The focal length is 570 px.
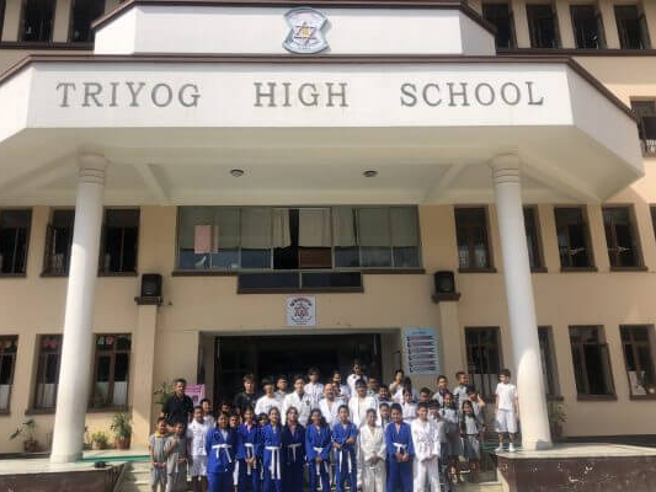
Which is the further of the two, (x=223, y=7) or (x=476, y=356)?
(x=476, y=356)

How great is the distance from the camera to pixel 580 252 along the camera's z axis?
14892mm

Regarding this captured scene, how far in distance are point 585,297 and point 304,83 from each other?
9.16 metres

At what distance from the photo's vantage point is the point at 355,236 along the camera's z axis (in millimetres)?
14596

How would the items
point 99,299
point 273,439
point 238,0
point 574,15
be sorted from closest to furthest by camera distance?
point 273,439, point 238,0, point 99,299, point 574,15

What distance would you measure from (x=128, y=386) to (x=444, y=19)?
35.2 ft

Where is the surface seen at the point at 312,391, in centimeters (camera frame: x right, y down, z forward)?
(-30, 270, 1046)

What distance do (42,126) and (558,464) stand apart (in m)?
10.0

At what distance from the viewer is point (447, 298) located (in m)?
13.8

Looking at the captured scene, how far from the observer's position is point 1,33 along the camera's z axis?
594 inches

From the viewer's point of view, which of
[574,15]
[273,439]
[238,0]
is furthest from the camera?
[574,15]

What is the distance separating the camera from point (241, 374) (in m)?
14.5

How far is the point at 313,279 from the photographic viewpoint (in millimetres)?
14074

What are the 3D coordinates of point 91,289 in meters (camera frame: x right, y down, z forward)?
(-4.33, 0.80, 10.30)

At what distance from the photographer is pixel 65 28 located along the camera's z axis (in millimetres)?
15190

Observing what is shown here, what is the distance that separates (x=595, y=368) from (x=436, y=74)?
28.5 ft

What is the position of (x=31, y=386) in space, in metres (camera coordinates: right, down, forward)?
(-6.76, 3.21, 12.80)

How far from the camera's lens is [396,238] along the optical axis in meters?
14.6

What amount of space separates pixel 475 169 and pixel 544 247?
346 cm

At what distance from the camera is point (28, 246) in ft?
44.9

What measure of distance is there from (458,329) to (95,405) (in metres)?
8.69

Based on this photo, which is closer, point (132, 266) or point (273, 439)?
point (273, 439)

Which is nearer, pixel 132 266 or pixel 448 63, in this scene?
pixel 448 63
